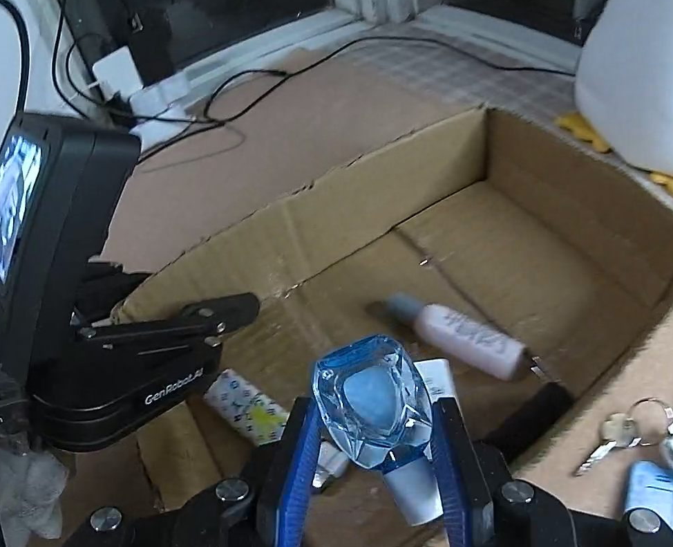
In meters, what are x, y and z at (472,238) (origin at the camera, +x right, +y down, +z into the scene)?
(0.084, -0.022, 0.253)

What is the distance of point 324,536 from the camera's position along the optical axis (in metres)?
0.162

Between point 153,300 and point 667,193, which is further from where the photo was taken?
point 667,193

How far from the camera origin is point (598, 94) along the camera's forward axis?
27.6cm

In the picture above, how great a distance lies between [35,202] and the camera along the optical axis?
3.76 inches

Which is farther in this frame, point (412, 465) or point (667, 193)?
point (667, 193)

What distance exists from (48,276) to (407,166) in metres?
0.202

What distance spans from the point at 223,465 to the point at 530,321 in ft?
0.579

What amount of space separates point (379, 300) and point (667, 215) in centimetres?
16.7

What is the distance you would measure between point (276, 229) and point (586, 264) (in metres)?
0.183

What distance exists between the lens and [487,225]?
0.846 feet

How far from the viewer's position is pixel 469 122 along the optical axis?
0.821ft

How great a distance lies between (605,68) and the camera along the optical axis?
0.849 ft

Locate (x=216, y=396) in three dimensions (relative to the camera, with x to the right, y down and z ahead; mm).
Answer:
(-62, 61, 205)

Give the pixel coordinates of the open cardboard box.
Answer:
(635,207)

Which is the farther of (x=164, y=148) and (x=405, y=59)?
(x=405, y=59)

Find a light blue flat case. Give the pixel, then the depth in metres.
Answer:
[659,498], 0.137 metres

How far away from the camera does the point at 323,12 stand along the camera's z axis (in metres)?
0.548

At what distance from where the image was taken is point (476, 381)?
0.646 feet

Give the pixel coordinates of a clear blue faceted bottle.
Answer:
(372, 415)
